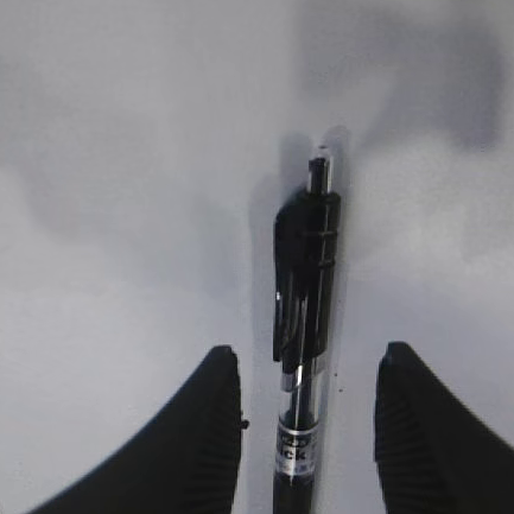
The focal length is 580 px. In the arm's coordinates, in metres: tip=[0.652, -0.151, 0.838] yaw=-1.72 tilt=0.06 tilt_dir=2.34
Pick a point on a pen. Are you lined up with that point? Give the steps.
Pen: at (306, 220)
Going straight down, the gripper lands at: (307, 291)
Gap right in the picture ≈ -0.001 m
Gap up in the picture ≈ 0.018 m
Picture right, in the arm's axes = (cos(yaw), sin(yaw)) = (cos(-1.72), sin(-1.72)) = (-0.149, -0.989)
Picture up, in the arm's axes = (-sin(yaw), cos(yaw)) = (0.989, -0.149)
Move = gap right · picture right + gap up · picture up = -0.001 · (-0.149, -0.989) + 0.018 · (0.989, -0.149) = (0.018, -0.002) m
New position = tip + move = (0.652, -0.151) + (0.018, -0.002) = (0.670, -0.153) m
Distance to move = √(0.018² + (-0.002)²) = 0.018 m
Lined up (within 0.02 m)? 0.018 < 0.02, so yes
